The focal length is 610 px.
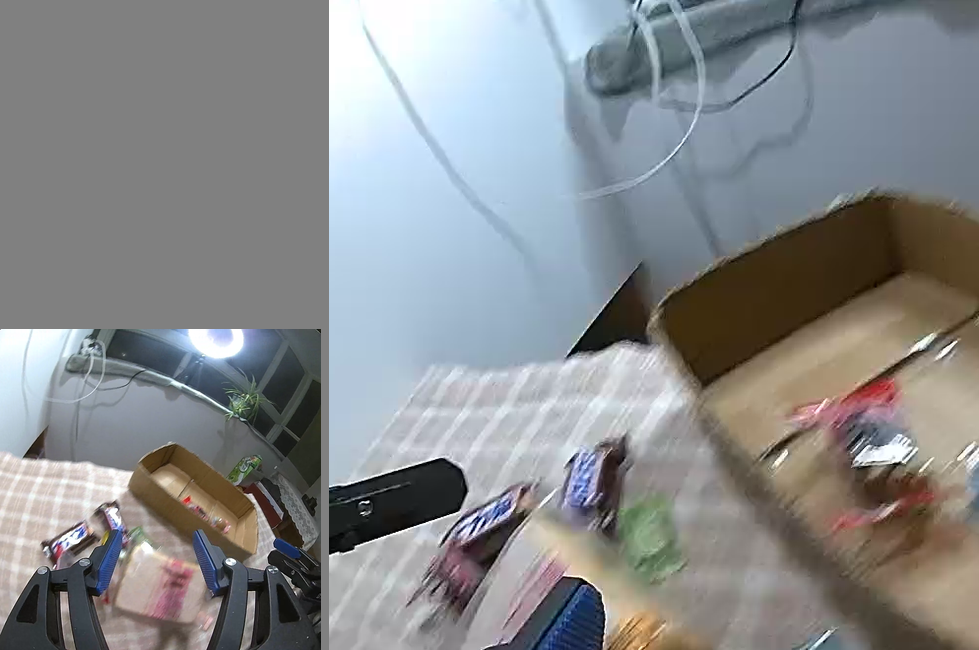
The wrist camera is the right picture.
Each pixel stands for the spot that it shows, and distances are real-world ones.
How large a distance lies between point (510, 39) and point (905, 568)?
715 millimetres

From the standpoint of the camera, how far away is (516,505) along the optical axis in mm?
314

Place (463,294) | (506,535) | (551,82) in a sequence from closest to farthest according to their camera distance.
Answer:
(506,535) < (463,294) < (551,82)

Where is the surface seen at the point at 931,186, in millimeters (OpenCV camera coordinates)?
(304, -167, 629)

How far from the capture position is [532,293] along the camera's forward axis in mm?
712

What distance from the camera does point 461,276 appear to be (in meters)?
0.626

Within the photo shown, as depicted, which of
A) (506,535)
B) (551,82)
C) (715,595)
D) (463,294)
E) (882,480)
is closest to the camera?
(882,480)

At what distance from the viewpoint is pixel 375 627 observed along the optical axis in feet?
1.012

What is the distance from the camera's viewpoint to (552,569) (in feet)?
0.677

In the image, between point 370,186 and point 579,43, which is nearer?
point 370,186

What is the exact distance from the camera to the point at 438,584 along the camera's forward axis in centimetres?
26.7

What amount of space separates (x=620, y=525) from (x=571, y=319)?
49.7 centimetres

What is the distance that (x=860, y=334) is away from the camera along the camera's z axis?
1.063 ft

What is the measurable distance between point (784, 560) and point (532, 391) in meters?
0.253

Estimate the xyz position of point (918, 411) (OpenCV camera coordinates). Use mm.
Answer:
(123, 39, 262)

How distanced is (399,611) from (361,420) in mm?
245

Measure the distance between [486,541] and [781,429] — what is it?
0.171m

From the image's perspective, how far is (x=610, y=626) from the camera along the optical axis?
0.562 feet

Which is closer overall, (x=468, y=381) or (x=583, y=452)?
(x=583, y=452)

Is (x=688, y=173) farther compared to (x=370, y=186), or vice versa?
(x=688, y=173)

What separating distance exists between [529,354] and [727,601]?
510mm

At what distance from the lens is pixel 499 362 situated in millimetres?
663

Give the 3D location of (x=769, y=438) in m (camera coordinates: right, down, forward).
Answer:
(0.056, 0.055, 0.286)
